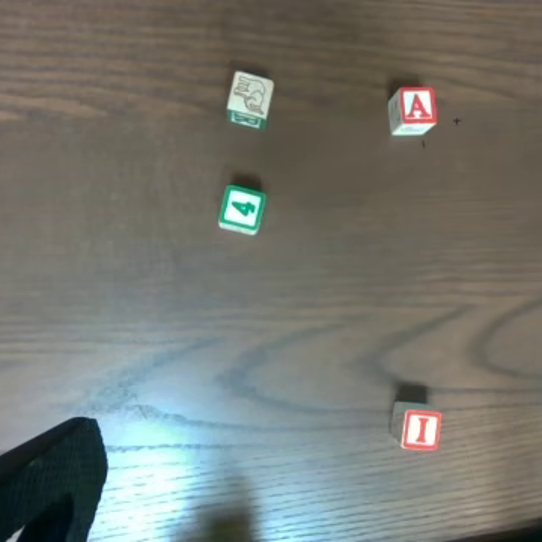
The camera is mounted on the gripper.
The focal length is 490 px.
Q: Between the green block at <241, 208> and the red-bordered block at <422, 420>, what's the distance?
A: 21.6 cm
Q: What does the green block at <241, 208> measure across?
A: 3.0 cm
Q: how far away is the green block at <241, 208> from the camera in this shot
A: 36.3 cm
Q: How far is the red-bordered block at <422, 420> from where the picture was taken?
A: 38.5 cm
